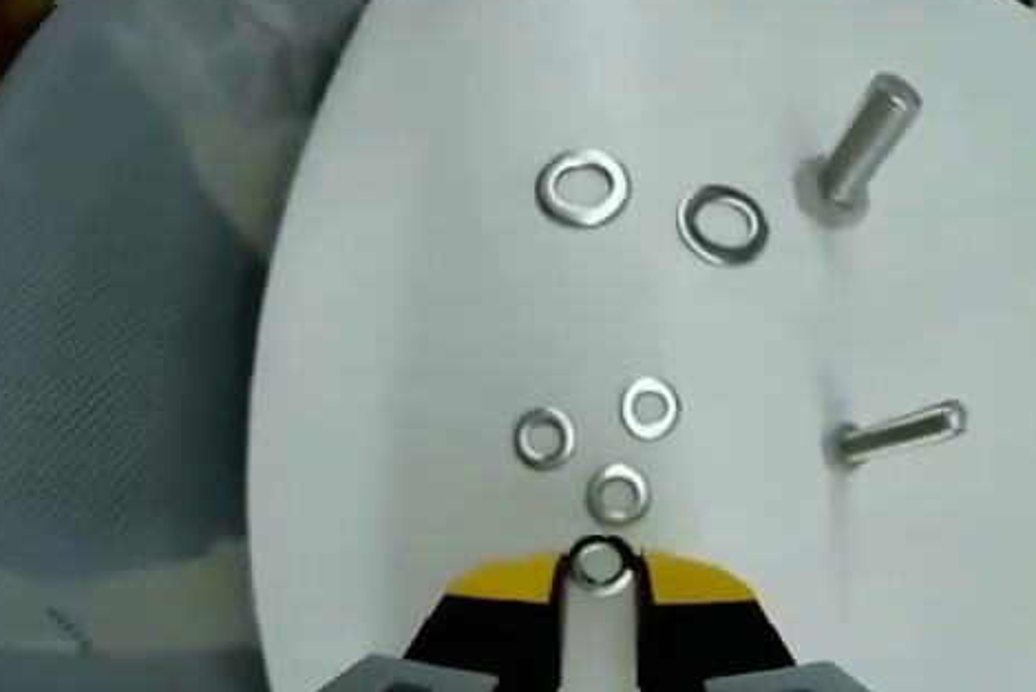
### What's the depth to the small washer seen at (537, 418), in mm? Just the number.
150

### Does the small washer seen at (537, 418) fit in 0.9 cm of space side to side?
No.

